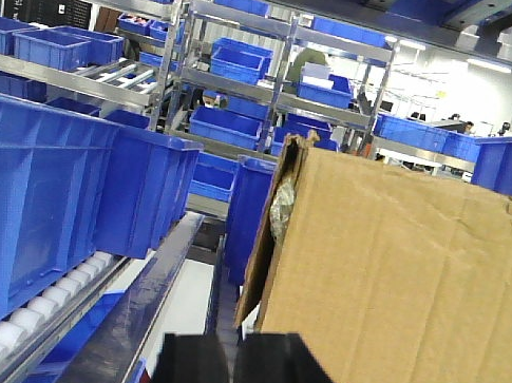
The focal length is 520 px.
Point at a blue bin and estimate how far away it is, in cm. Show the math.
Pixel: (256, 172)
Edges: (231, 282), (258, 160)
Size in pixels = sqrt((258 - 231)^2 + (282 - 160)^2) = 125 px
Real size: about 16.3 cm
Depth = focal length * real size / size in pixels = 520 * 16.3 / 125 = 67.8 cm
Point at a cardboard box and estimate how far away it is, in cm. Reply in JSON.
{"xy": [422, 286], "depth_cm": 34.8}
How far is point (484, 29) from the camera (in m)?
0.933
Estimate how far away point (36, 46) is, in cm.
267.9
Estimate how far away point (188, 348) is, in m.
0.106
